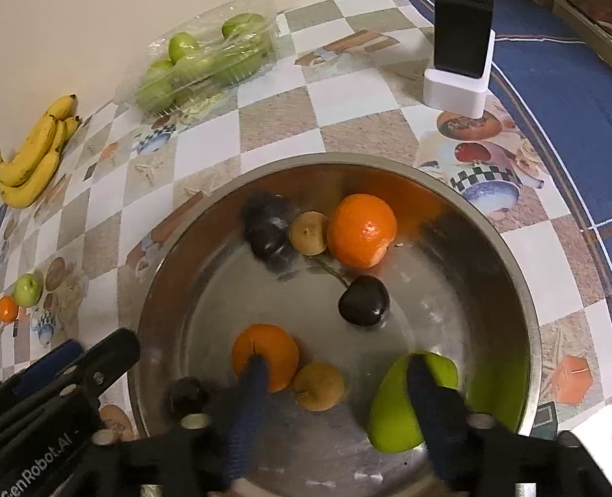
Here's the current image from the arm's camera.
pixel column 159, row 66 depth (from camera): 30.5 cm
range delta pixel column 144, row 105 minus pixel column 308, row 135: 5.3 cm
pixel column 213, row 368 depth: 19.0 cm
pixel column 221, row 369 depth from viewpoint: 18.8 cm
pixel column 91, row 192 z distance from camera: 31.0 cm
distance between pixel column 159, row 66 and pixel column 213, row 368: 34.1 cm
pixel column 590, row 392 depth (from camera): 11.5 cm
